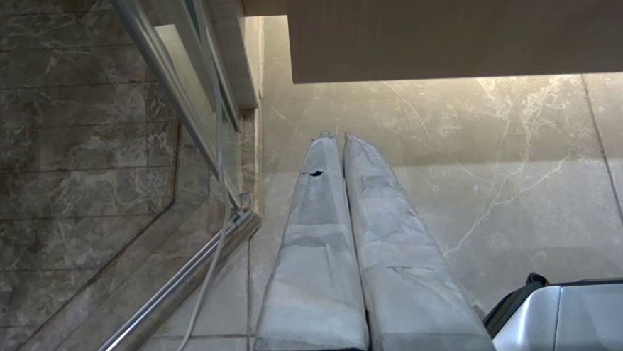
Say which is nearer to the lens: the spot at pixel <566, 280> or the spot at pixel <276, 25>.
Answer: spot at pixel <566, 280>
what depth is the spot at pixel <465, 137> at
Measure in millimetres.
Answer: 756
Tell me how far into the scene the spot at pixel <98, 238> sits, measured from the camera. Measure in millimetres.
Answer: 638
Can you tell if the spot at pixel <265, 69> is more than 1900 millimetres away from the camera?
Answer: nope
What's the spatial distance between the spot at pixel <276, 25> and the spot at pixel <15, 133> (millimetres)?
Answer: 459
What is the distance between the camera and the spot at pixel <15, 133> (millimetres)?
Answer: 701
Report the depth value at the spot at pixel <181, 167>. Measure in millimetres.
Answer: 697
